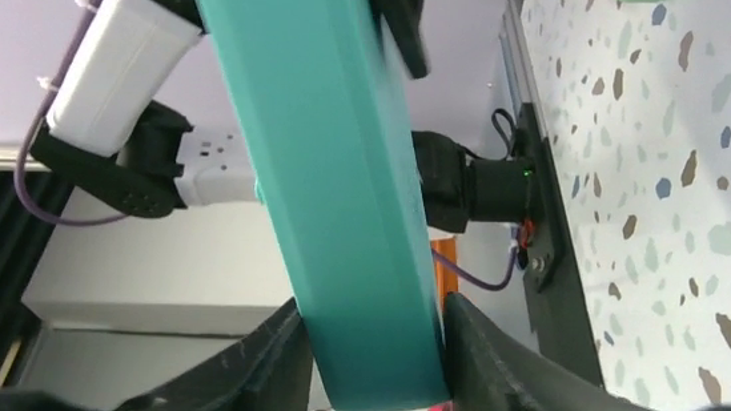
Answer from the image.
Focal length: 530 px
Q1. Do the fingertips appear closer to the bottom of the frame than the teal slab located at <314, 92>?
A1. yes

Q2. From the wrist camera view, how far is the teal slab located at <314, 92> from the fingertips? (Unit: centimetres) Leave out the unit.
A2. 6.6

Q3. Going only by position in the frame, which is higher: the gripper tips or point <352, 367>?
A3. the gripper tips

